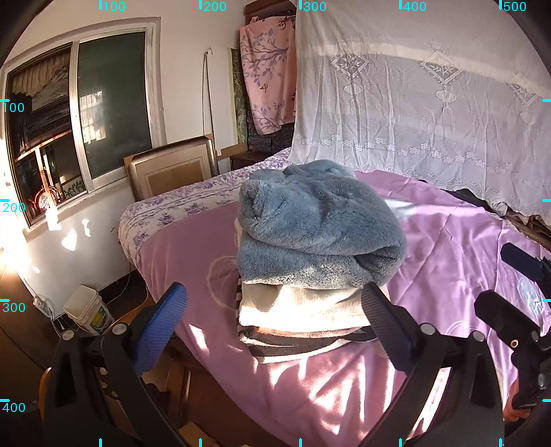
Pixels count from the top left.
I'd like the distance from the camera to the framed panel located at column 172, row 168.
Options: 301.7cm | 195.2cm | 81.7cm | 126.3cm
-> 126.3cm
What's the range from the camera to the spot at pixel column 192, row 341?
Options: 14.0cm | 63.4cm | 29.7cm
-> 29.7cm
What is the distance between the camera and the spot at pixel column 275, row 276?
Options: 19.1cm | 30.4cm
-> 19.1cm
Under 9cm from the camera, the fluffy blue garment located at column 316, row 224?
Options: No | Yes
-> No
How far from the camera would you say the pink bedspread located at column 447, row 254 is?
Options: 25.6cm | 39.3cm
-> 39.3cm
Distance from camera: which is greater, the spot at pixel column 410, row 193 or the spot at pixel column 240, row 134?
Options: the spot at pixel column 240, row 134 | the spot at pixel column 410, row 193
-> the spot at pixel column 240, row 134
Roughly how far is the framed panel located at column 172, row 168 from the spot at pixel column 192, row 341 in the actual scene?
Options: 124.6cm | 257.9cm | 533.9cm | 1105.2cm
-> 124.6cm
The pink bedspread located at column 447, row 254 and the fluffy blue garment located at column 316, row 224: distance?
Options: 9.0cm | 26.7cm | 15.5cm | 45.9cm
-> 45.9cm
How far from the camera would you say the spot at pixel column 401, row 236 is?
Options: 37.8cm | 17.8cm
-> 17.8cm
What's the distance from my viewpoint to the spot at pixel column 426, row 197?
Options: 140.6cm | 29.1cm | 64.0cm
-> 64.0cm
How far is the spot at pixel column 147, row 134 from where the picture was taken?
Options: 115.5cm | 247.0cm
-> 115.5cm
